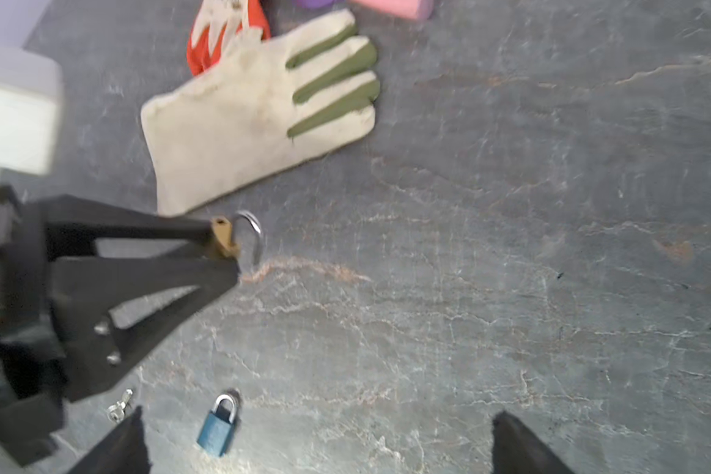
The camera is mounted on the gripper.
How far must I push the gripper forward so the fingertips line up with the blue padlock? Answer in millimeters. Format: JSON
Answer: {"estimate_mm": 161}
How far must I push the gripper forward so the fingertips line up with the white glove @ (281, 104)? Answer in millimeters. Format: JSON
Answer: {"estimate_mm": 356}
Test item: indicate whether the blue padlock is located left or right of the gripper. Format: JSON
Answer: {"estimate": "left"}
